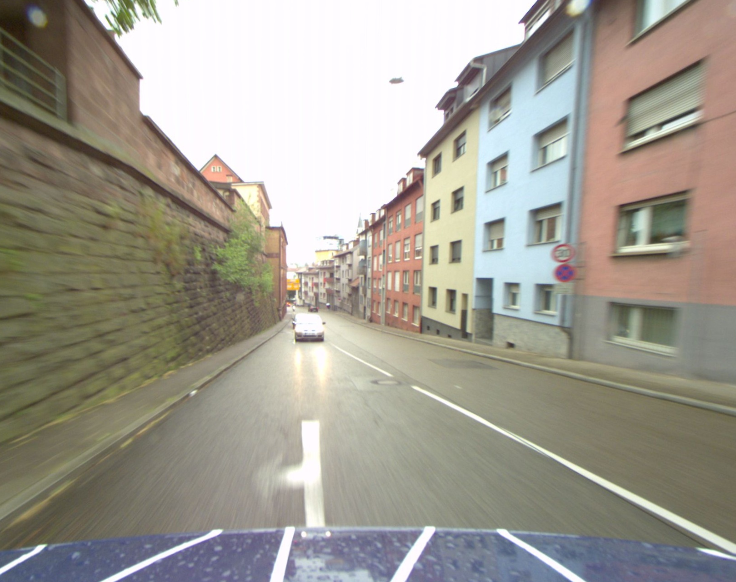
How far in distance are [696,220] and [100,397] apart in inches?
499

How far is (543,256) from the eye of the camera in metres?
16.2

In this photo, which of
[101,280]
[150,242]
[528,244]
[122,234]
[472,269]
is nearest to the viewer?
[101,280]

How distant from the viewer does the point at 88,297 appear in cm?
635

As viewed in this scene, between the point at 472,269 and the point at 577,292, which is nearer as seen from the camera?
the point at 577,292

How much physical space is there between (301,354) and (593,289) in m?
9.58

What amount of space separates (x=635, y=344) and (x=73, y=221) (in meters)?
13.5

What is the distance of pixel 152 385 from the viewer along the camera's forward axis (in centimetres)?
823

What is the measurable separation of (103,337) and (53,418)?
195cm

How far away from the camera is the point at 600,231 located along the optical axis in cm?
1364

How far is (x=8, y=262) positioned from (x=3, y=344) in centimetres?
108

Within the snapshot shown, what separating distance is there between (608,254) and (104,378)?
13327 millimetres

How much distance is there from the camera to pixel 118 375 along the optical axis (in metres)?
6.77

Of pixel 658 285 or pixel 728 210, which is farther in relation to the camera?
pixel 658 285

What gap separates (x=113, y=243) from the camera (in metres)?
7.72

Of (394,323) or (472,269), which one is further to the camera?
(394,323)

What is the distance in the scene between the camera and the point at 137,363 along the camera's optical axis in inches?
303

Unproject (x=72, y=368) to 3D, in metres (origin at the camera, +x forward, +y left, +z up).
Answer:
(5.45, 4.45, -1.14)

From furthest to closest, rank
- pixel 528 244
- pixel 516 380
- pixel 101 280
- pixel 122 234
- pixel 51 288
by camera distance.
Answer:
pixel 528 244, pixel 516 380, pixel 122 234, pixel 101 280, pixel 51 288

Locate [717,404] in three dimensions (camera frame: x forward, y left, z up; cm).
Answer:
(848, -598, -205)

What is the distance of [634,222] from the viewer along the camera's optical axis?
12993 millimetres

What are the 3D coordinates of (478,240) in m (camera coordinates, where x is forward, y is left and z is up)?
(21.71, -5.03, 2.37)

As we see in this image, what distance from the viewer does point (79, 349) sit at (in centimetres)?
573
